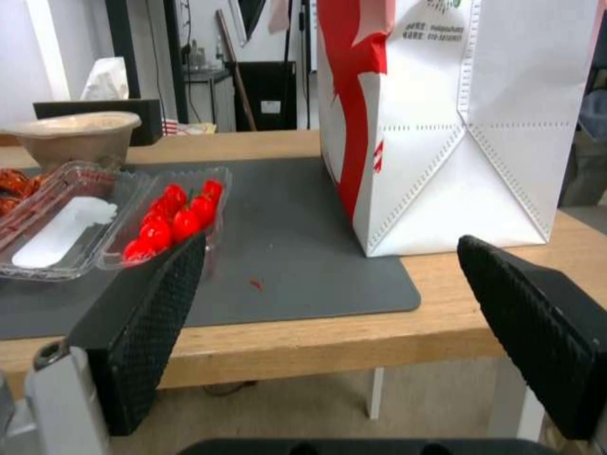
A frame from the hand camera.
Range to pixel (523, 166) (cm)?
29.8
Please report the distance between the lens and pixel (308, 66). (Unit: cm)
261.2
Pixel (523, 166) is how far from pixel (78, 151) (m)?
0.594
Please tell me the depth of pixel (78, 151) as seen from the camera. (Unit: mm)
473
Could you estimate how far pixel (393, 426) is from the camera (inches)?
42.5
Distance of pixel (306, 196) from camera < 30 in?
Yes.
